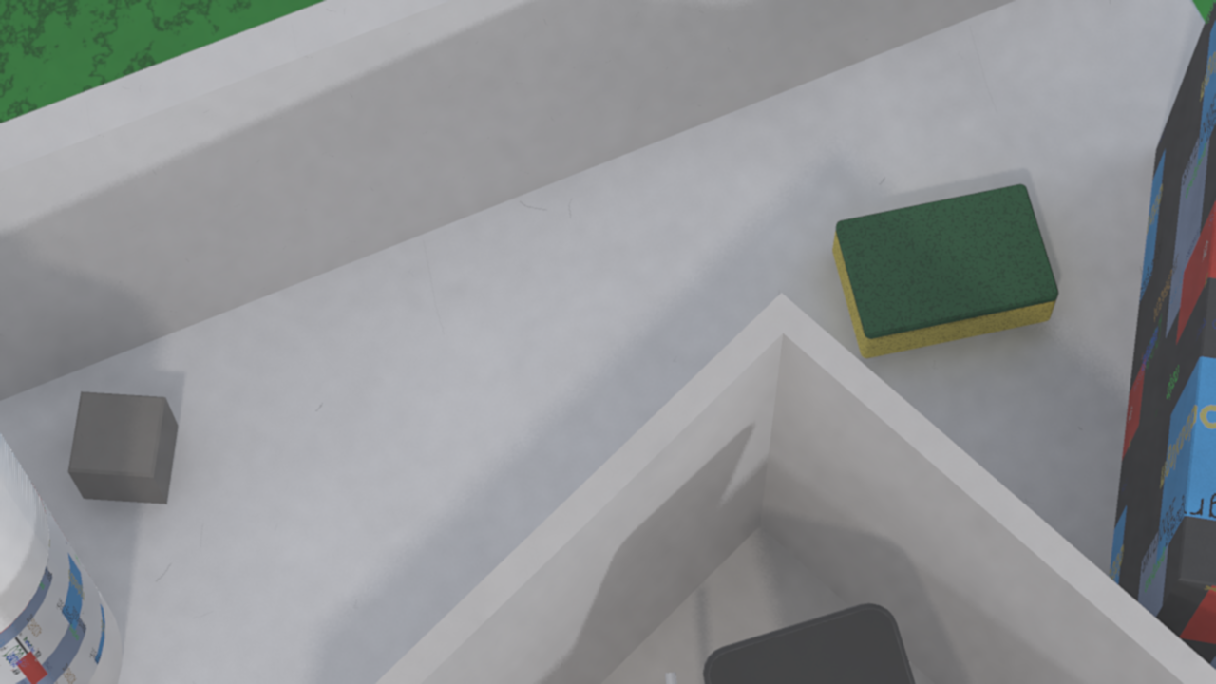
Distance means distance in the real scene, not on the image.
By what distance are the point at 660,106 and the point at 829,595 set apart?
0.238 m

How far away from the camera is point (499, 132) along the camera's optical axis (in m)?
1.185

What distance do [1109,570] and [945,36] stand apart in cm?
27.3

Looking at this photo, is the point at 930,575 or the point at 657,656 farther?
the point at 657,656

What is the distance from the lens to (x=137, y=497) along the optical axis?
1.186m

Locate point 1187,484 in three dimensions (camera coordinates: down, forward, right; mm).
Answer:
(52, 980, 212)

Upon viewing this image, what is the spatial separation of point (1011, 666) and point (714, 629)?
15.5 cm

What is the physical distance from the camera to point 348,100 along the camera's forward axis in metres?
1.104

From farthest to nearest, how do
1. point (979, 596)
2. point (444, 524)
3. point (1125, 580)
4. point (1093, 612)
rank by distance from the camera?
point (444, 524)
point (1125, 580)
point (979, 596)
point (1093, 612)

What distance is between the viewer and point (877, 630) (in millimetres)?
979

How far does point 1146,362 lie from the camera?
1.161 metres

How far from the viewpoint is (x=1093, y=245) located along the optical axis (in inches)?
48.68

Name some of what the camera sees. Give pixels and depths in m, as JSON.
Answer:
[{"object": "sponge", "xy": [944, 271], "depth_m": 1.200}]

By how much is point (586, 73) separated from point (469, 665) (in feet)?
1.026

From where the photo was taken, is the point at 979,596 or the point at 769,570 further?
the point at 769,570

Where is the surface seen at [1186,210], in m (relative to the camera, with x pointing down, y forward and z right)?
(-0.054, 1.107, 0.239)

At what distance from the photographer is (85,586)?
1.095 meters

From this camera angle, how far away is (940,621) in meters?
1.087
